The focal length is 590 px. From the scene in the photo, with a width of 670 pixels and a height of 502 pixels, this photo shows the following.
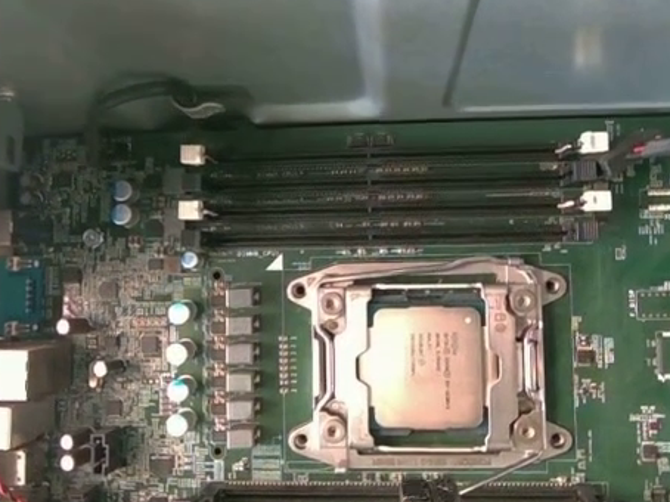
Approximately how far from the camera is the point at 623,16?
0.136 meters

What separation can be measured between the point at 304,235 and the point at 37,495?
0.140 m

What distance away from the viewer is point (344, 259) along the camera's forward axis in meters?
0.220

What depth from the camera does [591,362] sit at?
20.9cm

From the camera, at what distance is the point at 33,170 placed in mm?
235

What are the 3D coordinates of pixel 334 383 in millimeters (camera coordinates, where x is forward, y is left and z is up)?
(214, 0, -48)

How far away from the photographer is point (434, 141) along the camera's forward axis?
21.9 centimetres

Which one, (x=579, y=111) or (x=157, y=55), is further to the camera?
(x=579, y=111)

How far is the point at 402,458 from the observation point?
212 mm

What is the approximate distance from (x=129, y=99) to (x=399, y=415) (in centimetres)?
14.0

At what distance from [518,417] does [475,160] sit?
9.4 cm

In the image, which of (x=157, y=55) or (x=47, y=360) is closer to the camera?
(x=157, y=55)

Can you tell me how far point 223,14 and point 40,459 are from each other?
0.179 m

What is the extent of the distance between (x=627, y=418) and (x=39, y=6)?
0.731 feet

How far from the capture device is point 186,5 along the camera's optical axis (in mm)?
140

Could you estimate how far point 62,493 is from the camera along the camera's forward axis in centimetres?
22.7

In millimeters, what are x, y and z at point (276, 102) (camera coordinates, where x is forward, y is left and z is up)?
(210, 21, 53)

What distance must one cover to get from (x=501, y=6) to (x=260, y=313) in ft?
0.451

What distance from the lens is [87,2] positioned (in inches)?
5.38

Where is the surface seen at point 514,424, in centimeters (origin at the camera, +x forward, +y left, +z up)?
(20.6, -6.4, -6.1)
